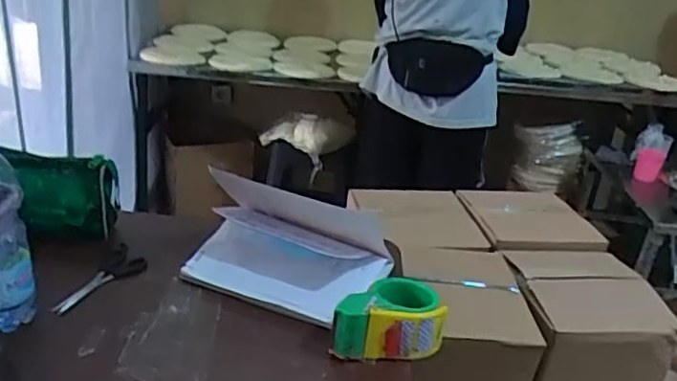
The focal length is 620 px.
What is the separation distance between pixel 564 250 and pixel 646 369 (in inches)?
9.67

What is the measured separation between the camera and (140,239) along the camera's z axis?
89.0cm

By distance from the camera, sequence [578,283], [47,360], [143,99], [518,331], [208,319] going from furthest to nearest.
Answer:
[143,99]
[578,283]
[518,331]
[208,319]
[47,360]

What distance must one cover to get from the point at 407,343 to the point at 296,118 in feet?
4.62

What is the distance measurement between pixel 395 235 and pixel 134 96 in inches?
45.96

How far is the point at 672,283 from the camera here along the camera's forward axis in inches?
67.93

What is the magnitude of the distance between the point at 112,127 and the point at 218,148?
17.99 inches

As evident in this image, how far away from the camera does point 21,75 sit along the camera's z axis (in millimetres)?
2370

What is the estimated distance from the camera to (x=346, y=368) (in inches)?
27.65

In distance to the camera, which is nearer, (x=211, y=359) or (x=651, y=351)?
(x=211, y=359)

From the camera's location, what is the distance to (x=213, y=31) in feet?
7.56

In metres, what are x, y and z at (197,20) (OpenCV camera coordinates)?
(-0.563, -0.678, 2.476)

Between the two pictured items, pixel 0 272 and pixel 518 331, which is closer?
pixel 0 272

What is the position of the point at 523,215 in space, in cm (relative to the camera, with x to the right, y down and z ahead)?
(36.5, 5.0, 122.2)

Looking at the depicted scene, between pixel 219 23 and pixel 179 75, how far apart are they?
2.030 feet

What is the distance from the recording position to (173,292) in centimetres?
80.1

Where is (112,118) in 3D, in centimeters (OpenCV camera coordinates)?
(-67.2, -21.4, 184.1)

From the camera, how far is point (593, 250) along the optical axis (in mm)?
1156

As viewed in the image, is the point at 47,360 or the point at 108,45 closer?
the point at 47,360

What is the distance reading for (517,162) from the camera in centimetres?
222.0

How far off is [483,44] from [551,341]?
37.68 inches

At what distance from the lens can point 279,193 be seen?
0.80 metres

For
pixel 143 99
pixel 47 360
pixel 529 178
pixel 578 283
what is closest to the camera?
pixel 47 360
